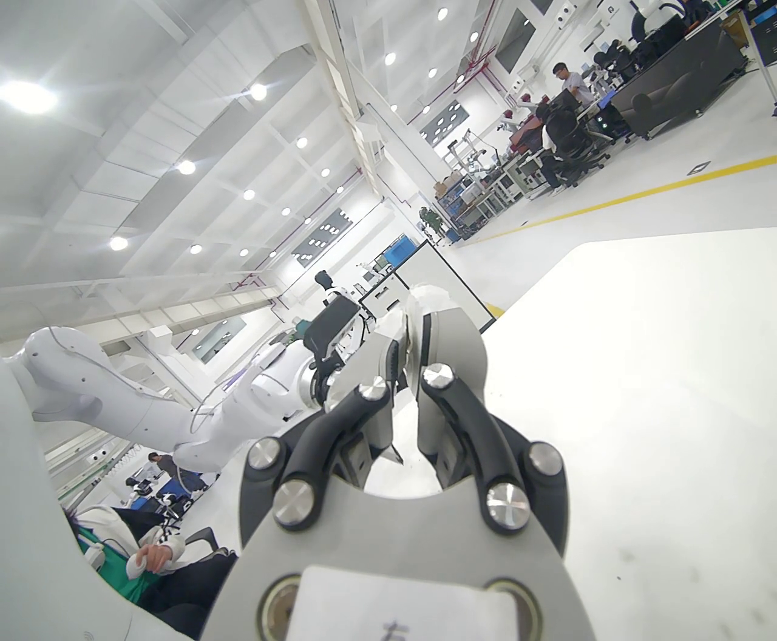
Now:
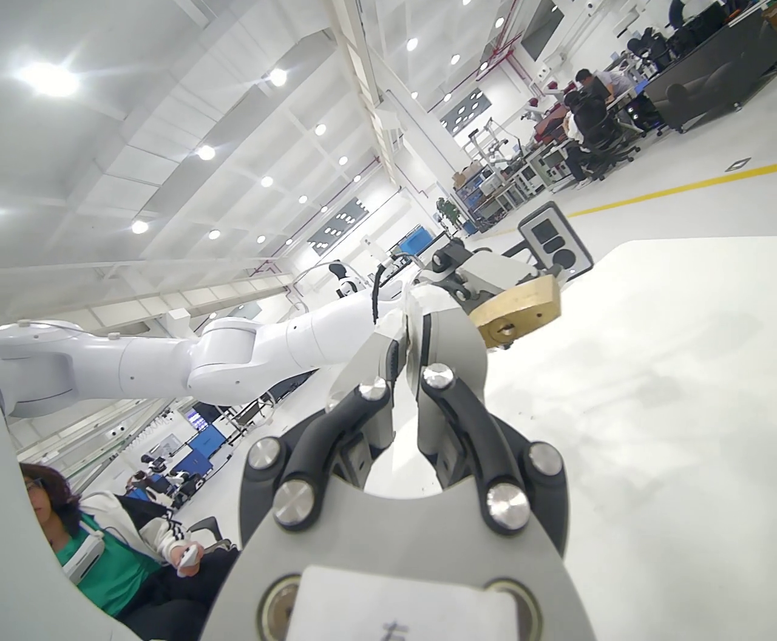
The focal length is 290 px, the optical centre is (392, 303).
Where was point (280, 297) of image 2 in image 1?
[264, 310]
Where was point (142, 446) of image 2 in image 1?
[125, 470]
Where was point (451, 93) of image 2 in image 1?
[429, 106]
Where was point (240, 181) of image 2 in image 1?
[222, 194]
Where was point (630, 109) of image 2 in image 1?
[599, 118]
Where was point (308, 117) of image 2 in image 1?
[289, 130]
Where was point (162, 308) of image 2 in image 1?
[143, 326]
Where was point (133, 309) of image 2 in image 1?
[113, 328]
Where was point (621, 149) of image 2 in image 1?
[592, 156]
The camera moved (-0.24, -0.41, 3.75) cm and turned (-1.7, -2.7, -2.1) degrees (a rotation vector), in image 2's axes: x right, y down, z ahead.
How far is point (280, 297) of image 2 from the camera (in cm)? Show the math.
Match in image 1: (264, 310)
Lens distortion: small
With the camera's turn undone = (264, 310) rotated by (1.7, 2.7, 2.1) degrees = (280, 297)
Parallax in x = 280 - 280 = 0 px, too small to triangulate
Depth by eye ≈ 614.8 cm
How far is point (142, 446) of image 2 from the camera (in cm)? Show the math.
Match in image 1: (125, 470)
Lens distortion: too large to triangulate
Depth by eye ≈ 409.2 cm
